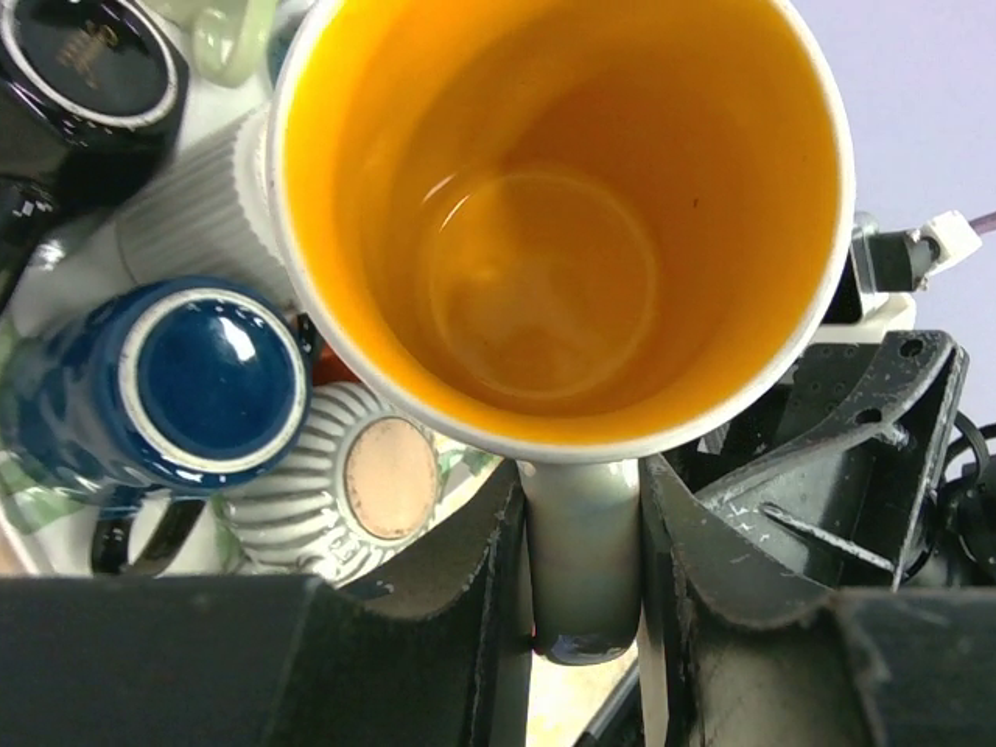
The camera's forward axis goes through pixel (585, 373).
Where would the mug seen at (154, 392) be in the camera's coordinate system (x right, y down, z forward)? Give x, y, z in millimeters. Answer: (-150, 7, 232)
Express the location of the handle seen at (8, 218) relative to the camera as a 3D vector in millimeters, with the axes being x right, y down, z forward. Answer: (-185, -50, 213)
